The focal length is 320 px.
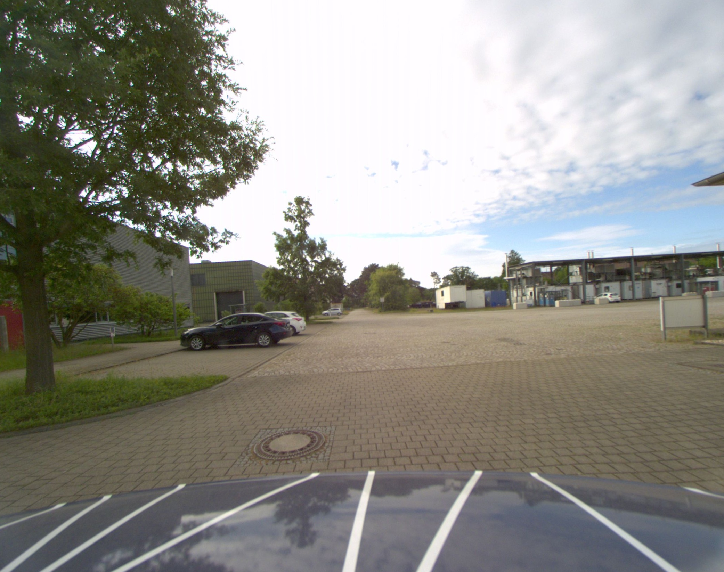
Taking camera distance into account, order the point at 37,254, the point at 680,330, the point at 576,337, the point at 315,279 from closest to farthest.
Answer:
1. the point at 37,254
2. the point at 680,330
3. the point at 576,337
4. the point at 315,279

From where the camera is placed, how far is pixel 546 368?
684 centimetres

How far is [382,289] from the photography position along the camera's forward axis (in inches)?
2439

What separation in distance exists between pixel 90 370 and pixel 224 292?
47474 millimetres

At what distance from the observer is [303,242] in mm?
32450

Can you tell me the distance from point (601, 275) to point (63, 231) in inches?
2652

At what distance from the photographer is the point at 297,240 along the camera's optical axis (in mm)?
32212

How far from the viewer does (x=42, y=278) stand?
18.0ft

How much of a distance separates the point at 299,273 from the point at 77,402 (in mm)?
26937

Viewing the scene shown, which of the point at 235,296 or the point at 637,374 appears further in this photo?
the point at 235,296

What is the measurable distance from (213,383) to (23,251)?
3848 millimetres

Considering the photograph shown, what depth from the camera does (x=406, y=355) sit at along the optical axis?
9.96 m

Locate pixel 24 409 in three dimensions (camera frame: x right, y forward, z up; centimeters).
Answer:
(-532, 502, -195)

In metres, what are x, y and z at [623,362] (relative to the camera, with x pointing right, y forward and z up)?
(5.98, 6.90, -1.75)

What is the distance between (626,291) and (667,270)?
9311mm

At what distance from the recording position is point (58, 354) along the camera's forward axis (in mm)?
12119

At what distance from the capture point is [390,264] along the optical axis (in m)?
68.0

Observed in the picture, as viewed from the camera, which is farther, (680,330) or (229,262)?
(229,262)

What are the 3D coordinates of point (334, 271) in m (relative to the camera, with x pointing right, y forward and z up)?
(-2.92, 33.82, 1.47)

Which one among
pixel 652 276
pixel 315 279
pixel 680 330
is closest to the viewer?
pixel 680 330

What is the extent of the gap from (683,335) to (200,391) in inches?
581

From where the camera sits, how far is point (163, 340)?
1773 centimetres
